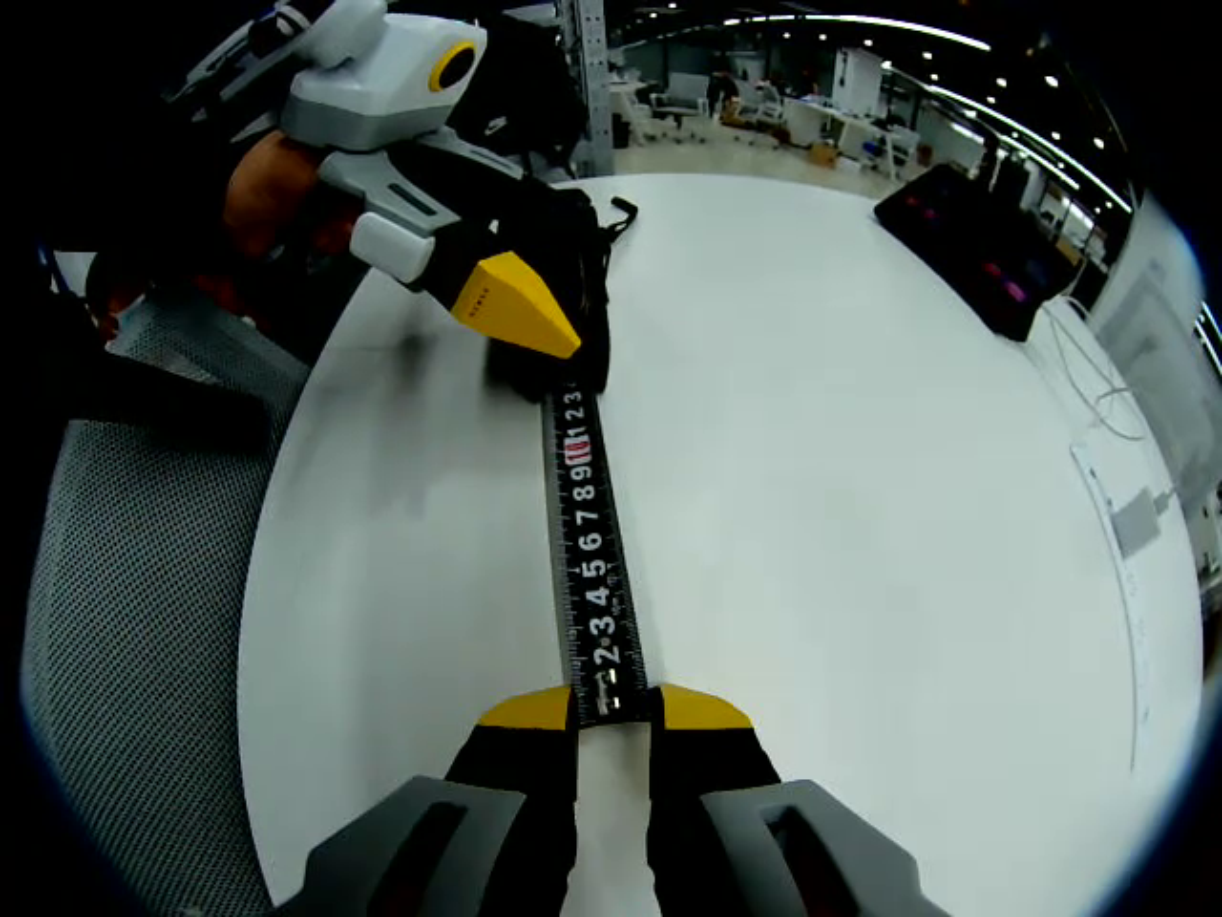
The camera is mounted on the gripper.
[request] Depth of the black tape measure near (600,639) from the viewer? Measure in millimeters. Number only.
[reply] 113
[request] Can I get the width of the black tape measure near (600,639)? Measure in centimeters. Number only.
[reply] 2
